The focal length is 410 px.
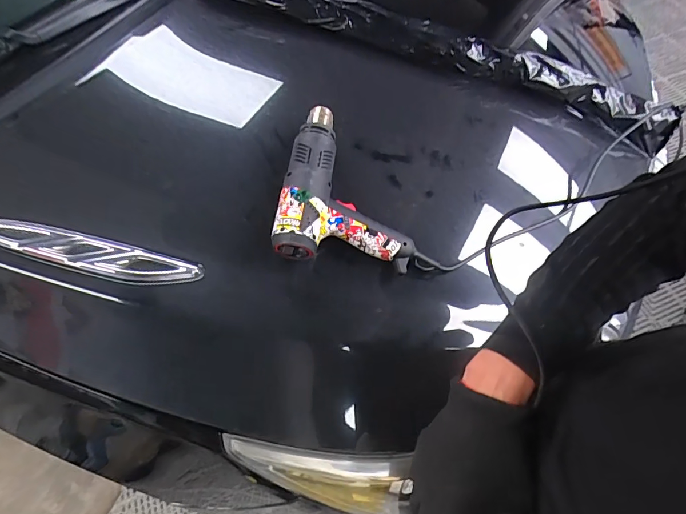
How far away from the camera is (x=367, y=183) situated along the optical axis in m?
0.583

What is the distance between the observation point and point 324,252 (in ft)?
1.782

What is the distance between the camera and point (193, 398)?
0.502m

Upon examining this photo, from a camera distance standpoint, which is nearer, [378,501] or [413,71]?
[378,501]

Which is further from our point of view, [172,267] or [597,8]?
[597,8]

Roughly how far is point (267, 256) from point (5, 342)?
335mm

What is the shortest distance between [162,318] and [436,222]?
1.275 feet

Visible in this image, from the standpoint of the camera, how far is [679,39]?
1.682 m

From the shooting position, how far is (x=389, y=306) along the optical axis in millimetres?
545

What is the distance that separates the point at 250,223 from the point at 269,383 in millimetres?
209

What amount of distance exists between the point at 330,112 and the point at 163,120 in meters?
0.237

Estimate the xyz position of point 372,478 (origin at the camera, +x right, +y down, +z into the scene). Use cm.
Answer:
(3.9, 29.1, 54.3)

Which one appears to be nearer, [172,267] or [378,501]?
[172,267]

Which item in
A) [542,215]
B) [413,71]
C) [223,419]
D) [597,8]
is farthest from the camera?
[597,8]

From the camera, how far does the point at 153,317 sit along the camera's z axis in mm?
504

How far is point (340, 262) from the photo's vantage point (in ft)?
1.792

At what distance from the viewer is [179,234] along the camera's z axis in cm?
53.6

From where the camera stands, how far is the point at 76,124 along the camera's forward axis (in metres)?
0.565

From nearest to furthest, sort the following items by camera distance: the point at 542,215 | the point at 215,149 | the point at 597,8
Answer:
the point at 215,149
the point at 542,215
the point at 597,8

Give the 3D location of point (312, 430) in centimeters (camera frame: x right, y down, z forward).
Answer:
(-3.8, 21.7, 51.6)

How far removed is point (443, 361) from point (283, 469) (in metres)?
0.249

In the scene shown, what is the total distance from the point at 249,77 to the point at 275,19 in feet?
2.164

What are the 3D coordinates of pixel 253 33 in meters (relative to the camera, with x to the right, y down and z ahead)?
(-0.142, -0.356, 0.658)
